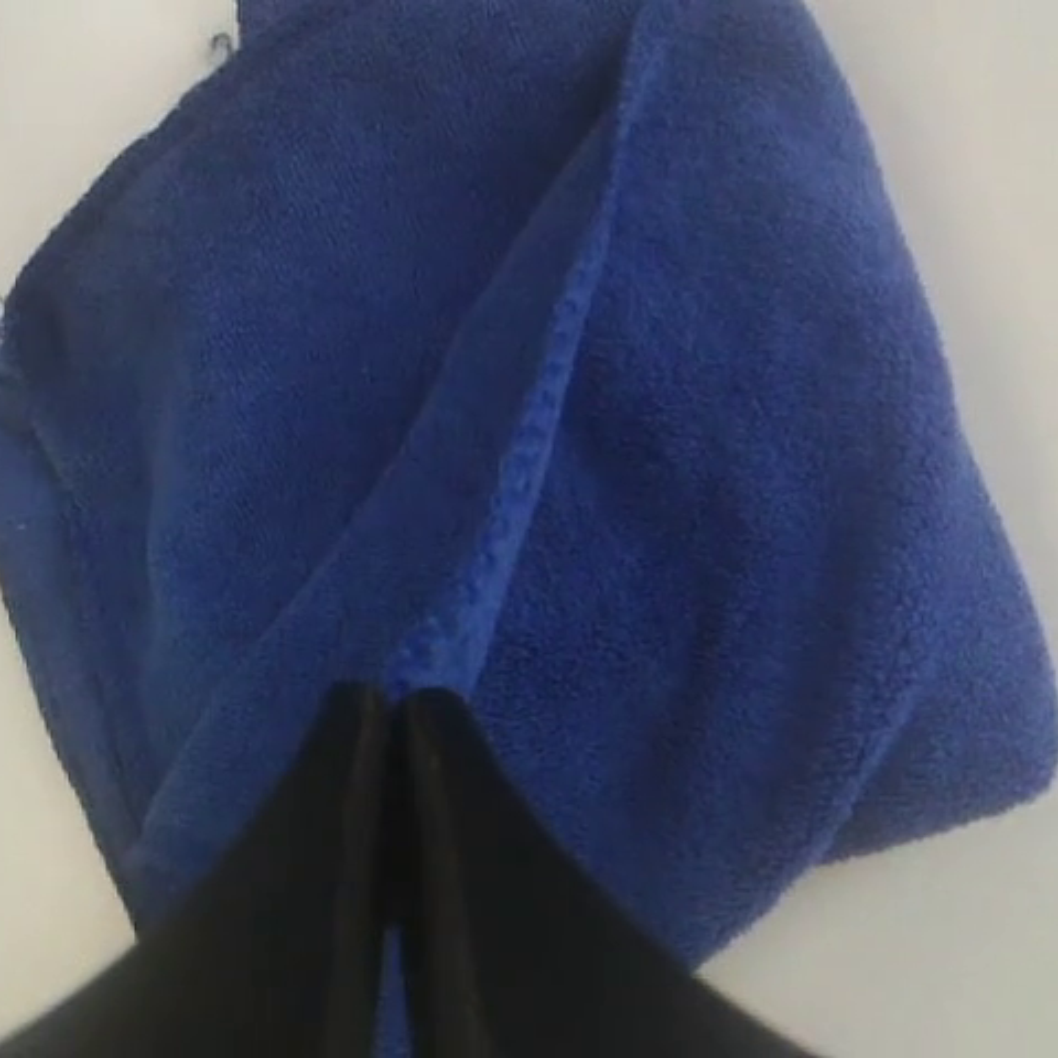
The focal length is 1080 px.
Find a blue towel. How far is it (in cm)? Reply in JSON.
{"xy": [488, 353], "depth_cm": 17.5}
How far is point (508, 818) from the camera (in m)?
0.088
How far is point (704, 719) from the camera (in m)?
0.164
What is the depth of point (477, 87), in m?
0.182
